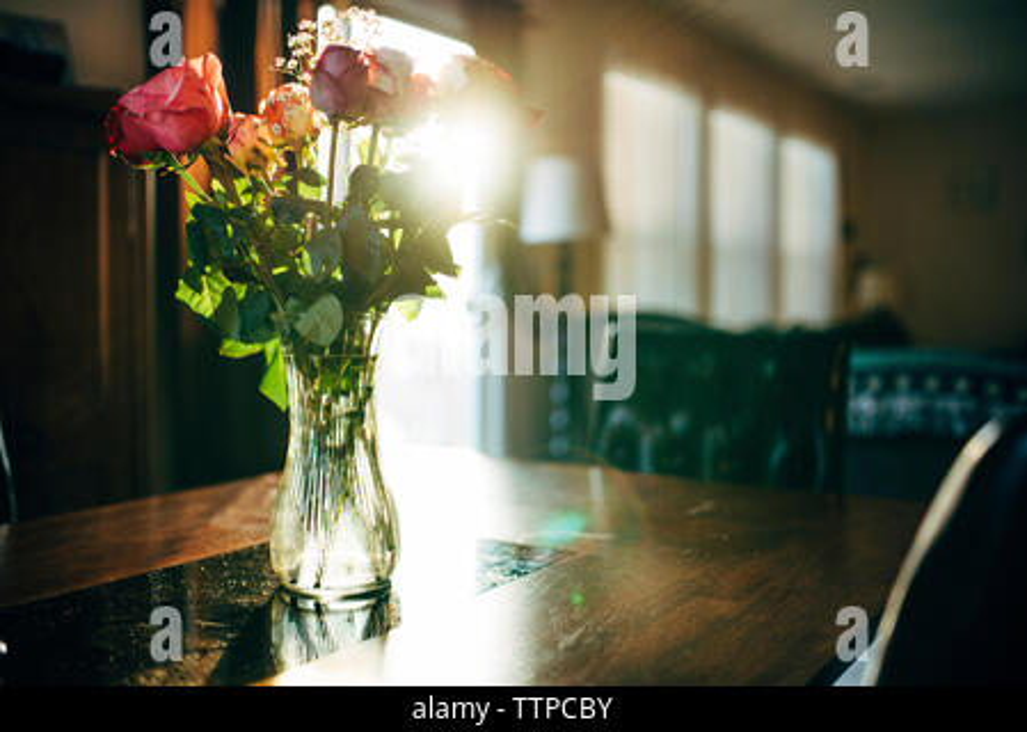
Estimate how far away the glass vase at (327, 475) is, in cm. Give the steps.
Edge pixels: (354, 321), (354, 600)
Actual span ≈ 27.6 cm
Span in the image = 600 − 321 = 279 px
Focal length ≈ 850 px
Depth = focal length × actual span ÷ span in the image = 850 × 27.6 ÷ 279 = 84.1 cm
